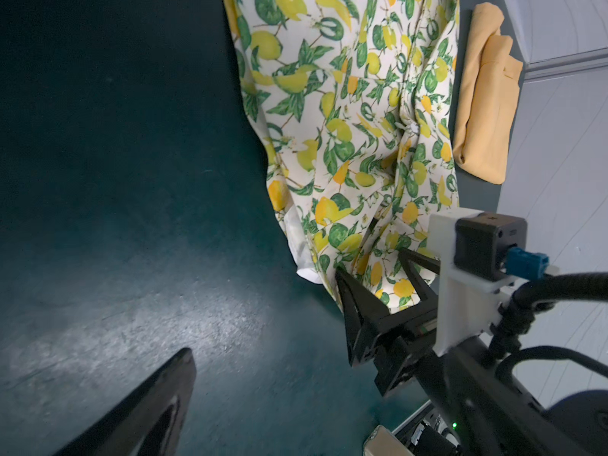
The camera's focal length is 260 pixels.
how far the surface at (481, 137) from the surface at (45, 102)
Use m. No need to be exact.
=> Best guess: 0.46 m.
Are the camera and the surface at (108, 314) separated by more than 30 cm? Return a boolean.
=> false
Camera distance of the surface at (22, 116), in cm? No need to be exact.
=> 12 cm or so.
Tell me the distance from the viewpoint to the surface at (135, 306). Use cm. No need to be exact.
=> 15 cm from the camera.
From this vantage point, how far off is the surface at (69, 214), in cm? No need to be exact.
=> It's about 13 cm away.
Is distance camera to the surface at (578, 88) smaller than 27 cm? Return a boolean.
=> false
